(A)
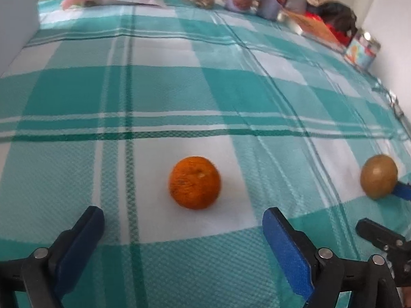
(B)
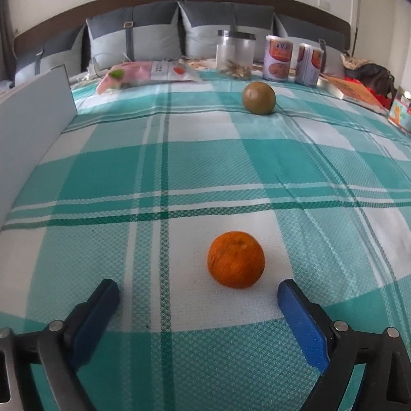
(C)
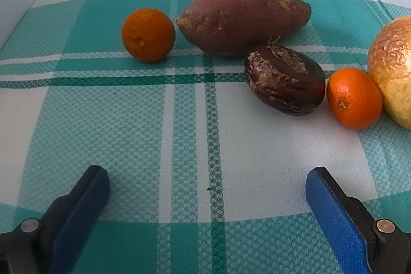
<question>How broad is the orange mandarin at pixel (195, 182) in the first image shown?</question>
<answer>Best guess: 3.1cm.</answer>
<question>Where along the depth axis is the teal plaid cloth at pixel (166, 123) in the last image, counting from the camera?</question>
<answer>13.5cm or so.</answer>
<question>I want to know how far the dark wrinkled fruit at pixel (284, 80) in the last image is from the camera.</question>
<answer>12.0cm from the camera.</answer>
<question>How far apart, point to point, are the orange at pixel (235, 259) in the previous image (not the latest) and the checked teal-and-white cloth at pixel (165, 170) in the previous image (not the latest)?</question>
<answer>About 11.1cm.</answer>
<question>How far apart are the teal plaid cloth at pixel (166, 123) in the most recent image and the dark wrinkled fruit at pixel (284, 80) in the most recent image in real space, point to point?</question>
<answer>Just about 6.2cm.</answer>
